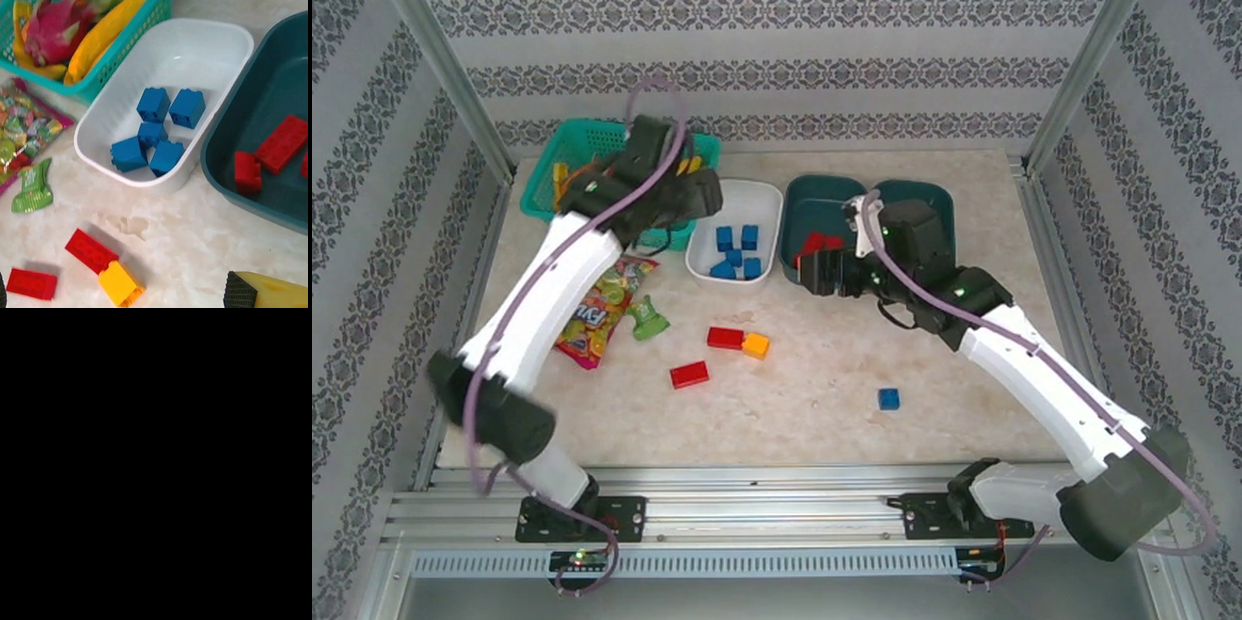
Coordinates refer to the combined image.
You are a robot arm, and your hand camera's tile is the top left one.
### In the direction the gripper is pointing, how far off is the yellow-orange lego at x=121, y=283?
Close to 17.3 centimeters.

